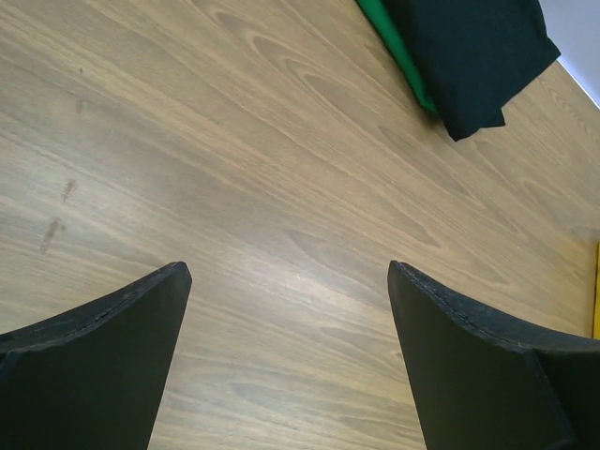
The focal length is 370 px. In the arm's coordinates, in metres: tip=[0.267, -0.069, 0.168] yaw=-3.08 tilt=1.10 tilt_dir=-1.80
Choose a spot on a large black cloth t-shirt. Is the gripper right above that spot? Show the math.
Large black cloth t-shirt: at (478, 51)
Where the gripper would land: (196, 276)
Error right in the image ≈ 0.286 m
Error up in the image ≈ 0.245 m
Image right, in the arm's axes = (cos(yaw), sin(yaw)) = (cos(-3.08), sin(-3.08)) = (-0.998, -0.062)
Image up, in the arm's axes = (-sin(yaw), cos(yaw)) = (0.062, -0.998)
Move = error right × image right + error up × image up = 0.286 × (-0.998, -0.062) + 0.245 × (0.062, -0.998) = (-0.270, -0.262) m
New position = tip + move = (0.267, -0.069) + (-0.270, -0.262) = (-0.003, -0.331) m
Length of the move = √((-0.270)² + (-0.262)²) = 0.376 m
Lined up (within 0.02 m)? 0.376 ≥ 0.02, so no
